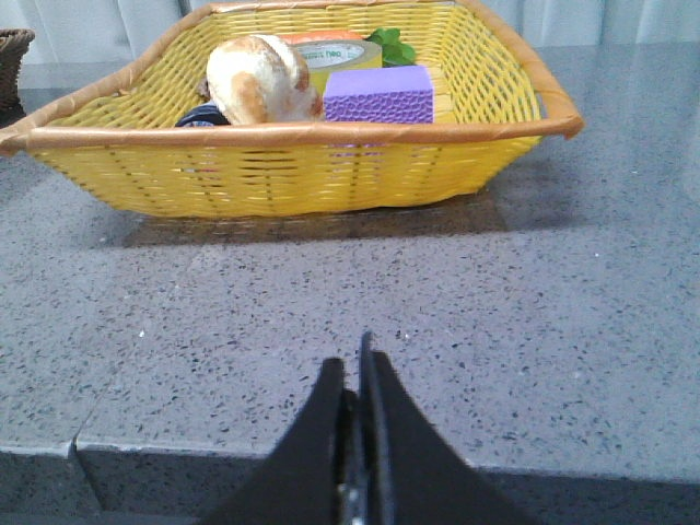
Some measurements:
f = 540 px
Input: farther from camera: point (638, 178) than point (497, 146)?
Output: yes
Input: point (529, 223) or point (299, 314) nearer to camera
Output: point (299, 314)
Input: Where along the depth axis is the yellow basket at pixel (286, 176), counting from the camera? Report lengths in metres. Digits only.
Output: 0.281
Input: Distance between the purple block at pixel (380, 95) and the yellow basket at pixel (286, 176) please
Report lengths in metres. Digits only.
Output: 0.067
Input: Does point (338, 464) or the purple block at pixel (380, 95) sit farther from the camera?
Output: purple block at pixel (380, 95)
